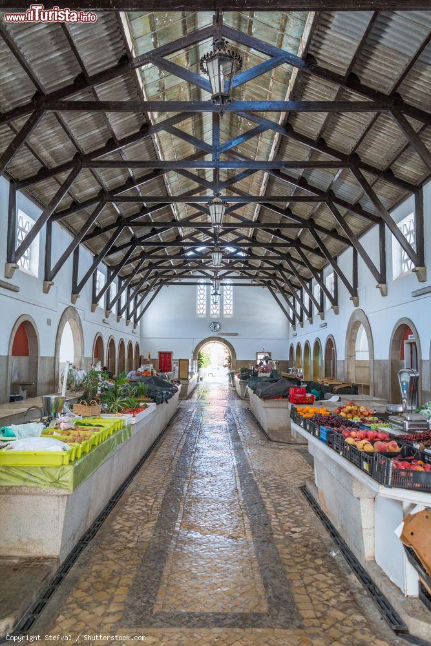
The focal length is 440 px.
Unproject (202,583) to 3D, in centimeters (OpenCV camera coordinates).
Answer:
(-10, 193, 323)

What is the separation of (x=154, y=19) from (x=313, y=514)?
702 cm

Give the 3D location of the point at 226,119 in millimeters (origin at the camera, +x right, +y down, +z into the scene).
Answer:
(250, -4618, 9930)

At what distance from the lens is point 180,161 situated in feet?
29.5

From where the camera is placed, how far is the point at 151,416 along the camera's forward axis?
7684 millimetres

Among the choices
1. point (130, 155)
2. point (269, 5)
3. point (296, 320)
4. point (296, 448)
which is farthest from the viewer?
point (296, 320)

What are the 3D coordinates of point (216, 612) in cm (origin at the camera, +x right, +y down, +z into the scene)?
(1, 189, 285)

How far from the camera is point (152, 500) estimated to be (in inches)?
200

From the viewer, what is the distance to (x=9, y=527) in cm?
333

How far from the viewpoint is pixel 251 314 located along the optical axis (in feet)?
81.6

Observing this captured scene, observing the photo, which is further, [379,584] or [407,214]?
[407,214]

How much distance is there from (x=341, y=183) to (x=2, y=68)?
7214 mm

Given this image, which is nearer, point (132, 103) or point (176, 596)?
point (176, 596)

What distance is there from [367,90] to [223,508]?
246 inches

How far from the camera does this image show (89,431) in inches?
170

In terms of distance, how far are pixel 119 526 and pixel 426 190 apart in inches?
299

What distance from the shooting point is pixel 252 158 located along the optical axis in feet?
36.6

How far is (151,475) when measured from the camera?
6.12 meters

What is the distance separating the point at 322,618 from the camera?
2.81 m

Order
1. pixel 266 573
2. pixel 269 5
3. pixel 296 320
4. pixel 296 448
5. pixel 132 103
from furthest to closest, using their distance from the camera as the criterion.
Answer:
pixel 296 320, pixel 296 448, pixel 132 103, pixel 269 5, pixel 266 573

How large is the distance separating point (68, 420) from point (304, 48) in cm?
610

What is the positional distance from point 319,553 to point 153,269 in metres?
16.9

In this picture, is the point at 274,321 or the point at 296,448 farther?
the point at 274,321
